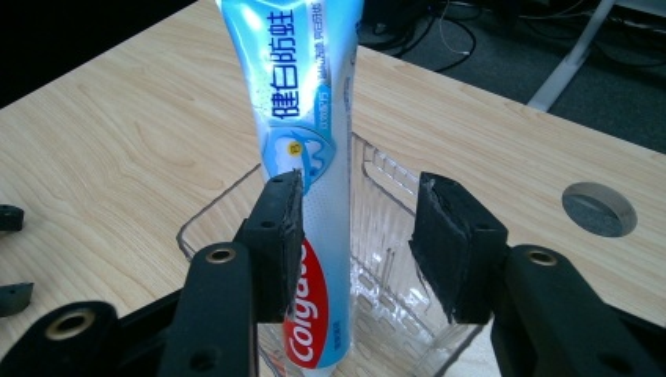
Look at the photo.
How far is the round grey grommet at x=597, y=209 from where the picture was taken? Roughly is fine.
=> I'd estimate 11 inches.
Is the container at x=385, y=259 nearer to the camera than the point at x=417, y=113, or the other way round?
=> The container at x=385, y=259.
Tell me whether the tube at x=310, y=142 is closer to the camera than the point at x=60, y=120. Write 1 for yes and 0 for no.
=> 1
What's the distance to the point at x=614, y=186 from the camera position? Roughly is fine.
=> 11 inches.
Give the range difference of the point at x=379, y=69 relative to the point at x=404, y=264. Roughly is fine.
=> Around 7 inches deeper.
